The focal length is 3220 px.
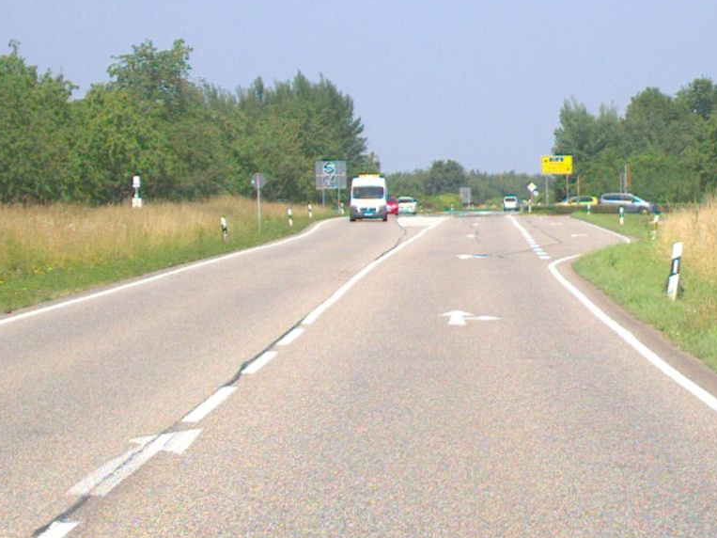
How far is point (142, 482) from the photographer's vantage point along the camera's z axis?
18.1m

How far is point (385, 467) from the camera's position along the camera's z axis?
745 inches

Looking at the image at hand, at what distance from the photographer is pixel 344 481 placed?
18.2 metres

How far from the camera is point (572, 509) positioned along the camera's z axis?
53.5ft

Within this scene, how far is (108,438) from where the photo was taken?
21.5 m

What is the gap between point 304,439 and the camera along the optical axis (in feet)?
69.6

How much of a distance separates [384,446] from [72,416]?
377cm

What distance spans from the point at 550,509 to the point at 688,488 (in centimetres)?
164

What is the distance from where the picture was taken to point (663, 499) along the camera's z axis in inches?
665

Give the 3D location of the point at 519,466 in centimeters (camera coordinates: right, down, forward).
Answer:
(94, 115, 1887)

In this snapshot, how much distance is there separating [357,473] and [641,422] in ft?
16.4

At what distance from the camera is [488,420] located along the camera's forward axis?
2312 cm

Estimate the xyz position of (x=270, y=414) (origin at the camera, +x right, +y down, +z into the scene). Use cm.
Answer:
(-65, 106, 2369)

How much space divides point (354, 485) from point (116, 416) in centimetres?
595

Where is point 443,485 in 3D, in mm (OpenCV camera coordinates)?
(469, 1192, 17810)

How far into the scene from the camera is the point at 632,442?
20.9m
